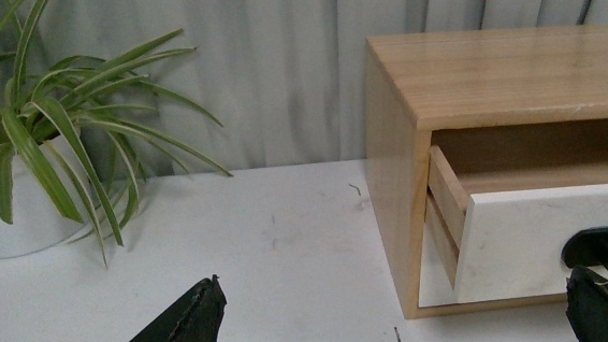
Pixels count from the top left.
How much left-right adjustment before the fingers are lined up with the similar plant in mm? left: 286 mm
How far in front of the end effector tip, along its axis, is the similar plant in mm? about 306 mm
